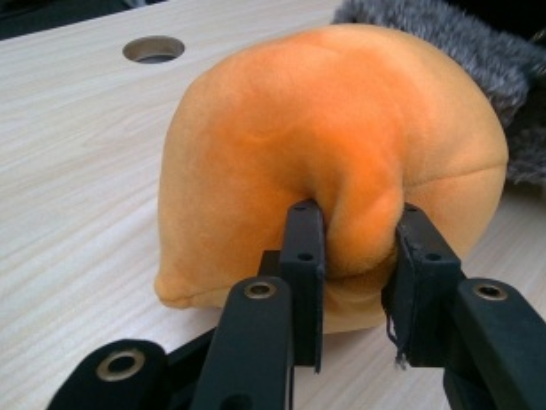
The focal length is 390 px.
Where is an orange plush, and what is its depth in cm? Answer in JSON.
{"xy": [339, 118], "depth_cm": 9.0}
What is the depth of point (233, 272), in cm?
11.7
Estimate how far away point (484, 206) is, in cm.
11.7
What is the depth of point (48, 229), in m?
0.192
